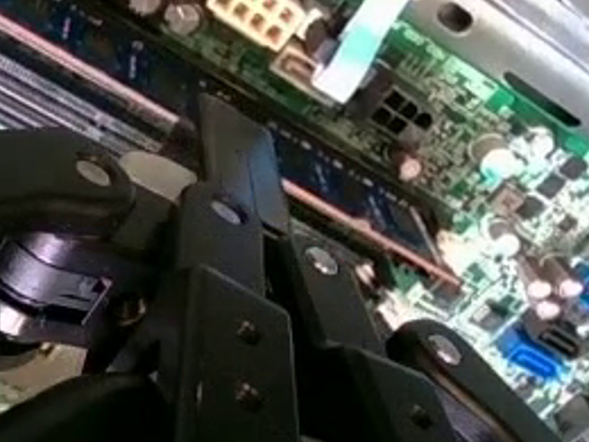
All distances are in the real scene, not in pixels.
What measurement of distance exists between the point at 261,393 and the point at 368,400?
0.044 feet

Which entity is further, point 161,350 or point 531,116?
point 531,116

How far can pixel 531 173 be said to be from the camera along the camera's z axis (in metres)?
0.227

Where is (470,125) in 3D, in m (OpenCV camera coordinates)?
(0.041, -0.023, 0.217)

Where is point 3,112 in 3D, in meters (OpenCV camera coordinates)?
(-0.064, -0.024, 0.192)

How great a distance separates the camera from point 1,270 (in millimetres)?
102

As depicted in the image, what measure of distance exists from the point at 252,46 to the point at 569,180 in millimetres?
90

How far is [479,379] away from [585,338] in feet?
0.494

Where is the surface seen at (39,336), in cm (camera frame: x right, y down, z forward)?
(-3.1, 1.4, 10.5)

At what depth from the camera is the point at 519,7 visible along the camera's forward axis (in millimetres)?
217

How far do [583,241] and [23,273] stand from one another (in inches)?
6.84

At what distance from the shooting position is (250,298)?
0.324 ft

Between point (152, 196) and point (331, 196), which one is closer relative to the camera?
point (152, 196)

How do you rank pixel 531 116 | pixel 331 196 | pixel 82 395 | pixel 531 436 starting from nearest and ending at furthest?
pixel 82 395 < pixel 531 436 < pixel 331 196 < pixel 531 116

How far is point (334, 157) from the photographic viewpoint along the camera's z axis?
0.672ft

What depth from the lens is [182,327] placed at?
0.089 meters

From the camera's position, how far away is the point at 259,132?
0.513ft

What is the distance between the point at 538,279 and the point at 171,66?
0.373 feet

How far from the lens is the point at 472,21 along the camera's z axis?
8.40 inches

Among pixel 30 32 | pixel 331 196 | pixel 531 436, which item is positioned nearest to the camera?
pixel 531 436

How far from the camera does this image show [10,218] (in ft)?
0.311

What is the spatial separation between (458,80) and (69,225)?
0.128 meters
